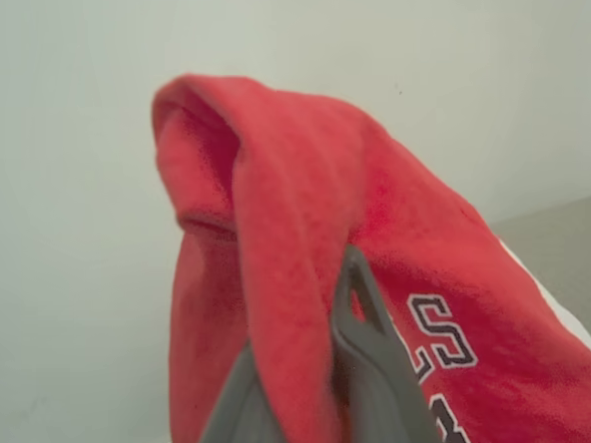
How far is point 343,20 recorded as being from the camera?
0.66m

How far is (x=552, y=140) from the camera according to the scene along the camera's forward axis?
2.743ft

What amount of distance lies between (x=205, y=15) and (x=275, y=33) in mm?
87

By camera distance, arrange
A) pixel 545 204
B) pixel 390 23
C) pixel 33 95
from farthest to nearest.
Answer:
pixel 545 204, pixel 390 23, pixel 33 95

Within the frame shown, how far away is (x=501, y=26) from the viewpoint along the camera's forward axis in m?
0.74

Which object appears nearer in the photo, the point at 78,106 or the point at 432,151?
the point at 78,106

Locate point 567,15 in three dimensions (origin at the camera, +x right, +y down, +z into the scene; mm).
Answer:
(444, -338, 776)

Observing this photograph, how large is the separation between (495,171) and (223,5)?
50.2 centimetres

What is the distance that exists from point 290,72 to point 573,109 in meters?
0.53

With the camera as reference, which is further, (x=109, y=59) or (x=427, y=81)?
(x=427, y=81)

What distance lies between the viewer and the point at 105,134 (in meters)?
0.59

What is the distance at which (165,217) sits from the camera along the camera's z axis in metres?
0.64

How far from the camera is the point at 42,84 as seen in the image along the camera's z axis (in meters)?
0.56

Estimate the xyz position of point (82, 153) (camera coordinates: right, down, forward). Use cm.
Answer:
(-24.2, -7.7, 58.6)

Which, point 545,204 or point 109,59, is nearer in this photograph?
point 109,59

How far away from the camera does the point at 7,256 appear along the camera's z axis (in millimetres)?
584

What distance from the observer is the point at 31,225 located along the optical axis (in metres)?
0.58

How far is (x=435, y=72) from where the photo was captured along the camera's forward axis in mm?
721

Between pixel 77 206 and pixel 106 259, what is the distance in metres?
0.07

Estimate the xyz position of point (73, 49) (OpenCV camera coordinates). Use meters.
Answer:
(-0.238, -0.185, 0.558)

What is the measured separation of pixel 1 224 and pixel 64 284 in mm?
96

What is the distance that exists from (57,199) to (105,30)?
0.20m

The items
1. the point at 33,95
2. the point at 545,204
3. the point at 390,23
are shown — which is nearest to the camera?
the point at 33,95
